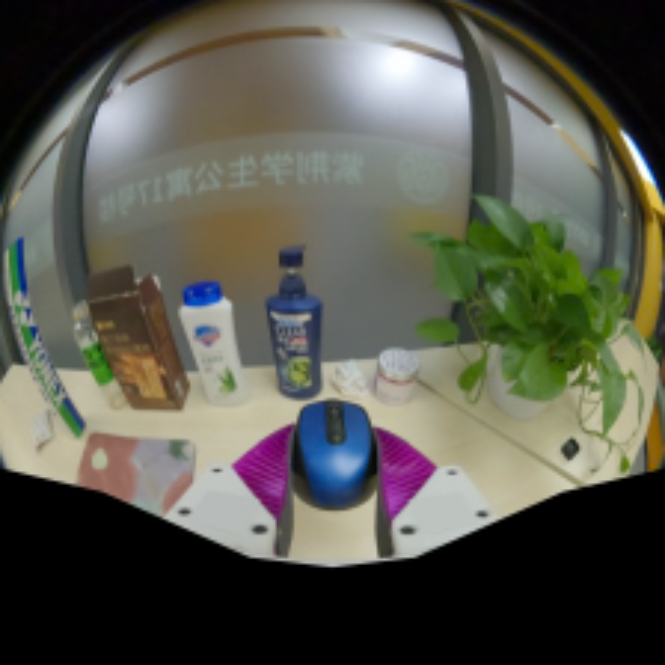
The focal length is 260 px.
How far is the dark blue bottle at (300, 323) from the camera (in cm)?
36.2
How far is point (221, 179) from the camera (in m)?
0.392
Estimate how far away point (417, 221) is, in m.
0.494
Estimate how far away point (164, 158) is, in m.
0.336
